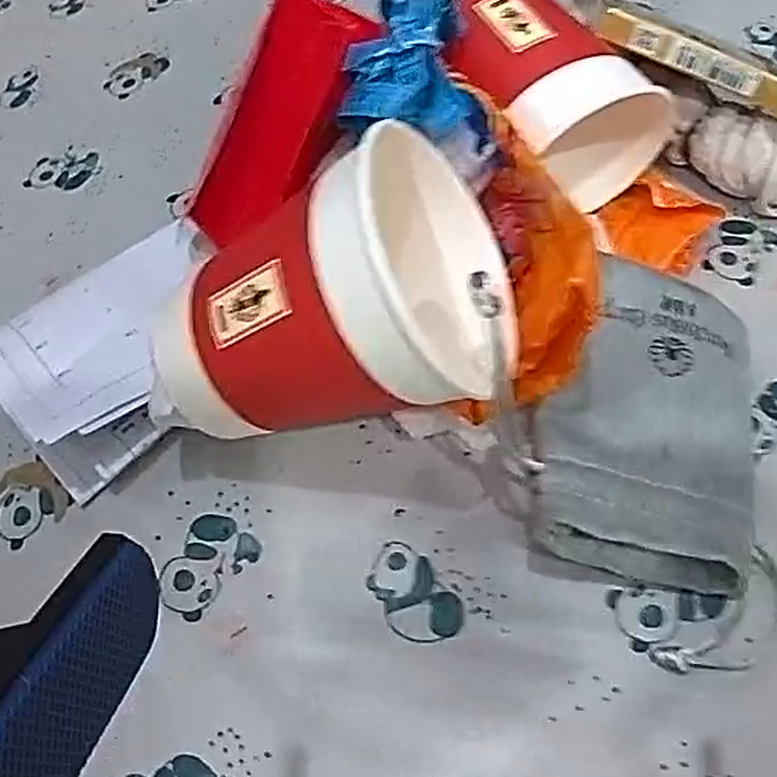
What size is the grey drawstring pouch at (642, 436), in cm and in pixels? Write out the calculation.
Actual size ≈ 9.6 cm
Endpoints: (642, 266), (642, 584)
Apparent size = 584 - 266 = 318 px
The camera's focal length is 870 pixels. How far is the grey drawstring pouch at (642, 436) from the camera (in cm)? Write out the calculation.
Distance from the camera = focal length * actual size / apparent size = 870 * 9.6 / 318 = 26.3 cm
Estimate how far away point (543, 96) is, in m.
0.26
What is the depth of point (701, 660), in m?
0.22
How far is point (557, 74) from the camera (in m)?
0.27
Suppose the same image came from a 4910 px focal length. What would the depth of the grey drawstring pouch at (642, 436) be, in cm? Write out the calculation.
Distance from the camera = focal length * actual size / apparent size = 4910 * 9.6 / 318 = 148.2 cm
